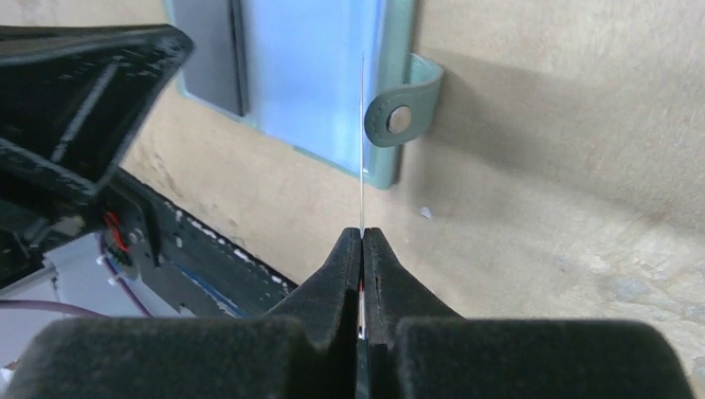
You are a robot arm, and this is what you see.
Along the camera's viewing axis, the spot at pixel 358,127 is 19.5 centimetres out.
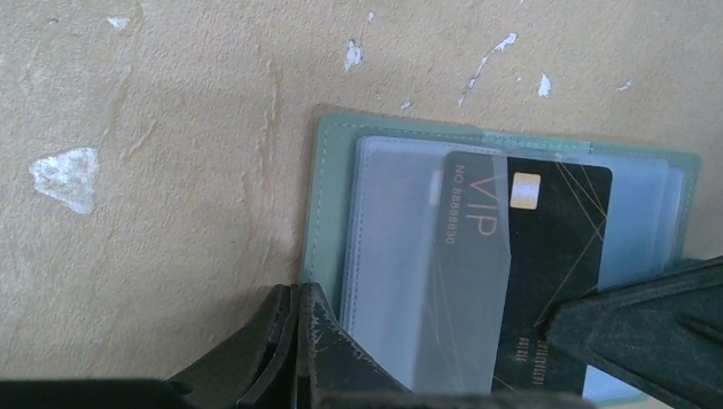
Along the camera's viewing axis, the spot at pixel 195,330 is 14.2 centimetres out.
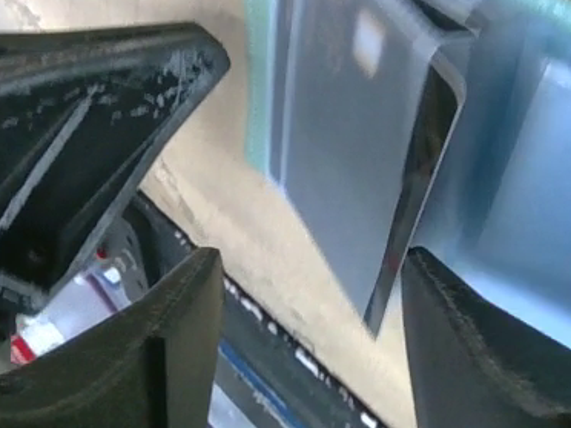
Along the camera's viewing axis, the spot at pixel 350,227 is 16.5 centimetres out.
